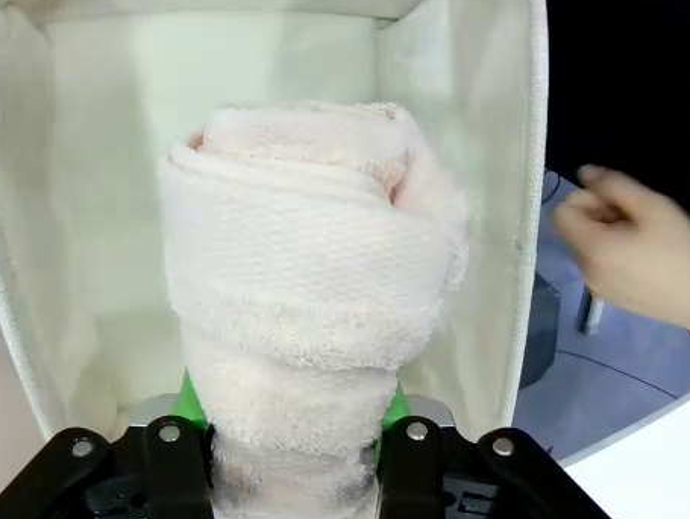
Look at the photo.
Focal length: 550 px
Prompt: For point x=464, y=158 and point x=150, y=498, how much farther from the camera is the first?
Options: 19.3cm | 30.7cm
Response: 19.3cm

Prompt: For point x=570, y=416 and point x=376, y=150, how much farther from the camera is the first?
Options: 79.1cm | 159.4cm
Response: 159.4cm

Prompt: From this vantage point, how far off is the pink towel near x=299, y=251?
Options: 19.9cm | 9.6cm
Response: 9.6cm

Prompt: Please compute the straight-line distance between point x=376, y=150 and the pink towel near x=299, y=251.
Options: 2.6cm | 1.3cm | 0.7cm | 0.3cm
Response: 2.6cm

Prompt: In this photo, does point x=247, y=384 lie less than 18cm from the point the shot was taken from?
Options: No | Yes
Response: Yes

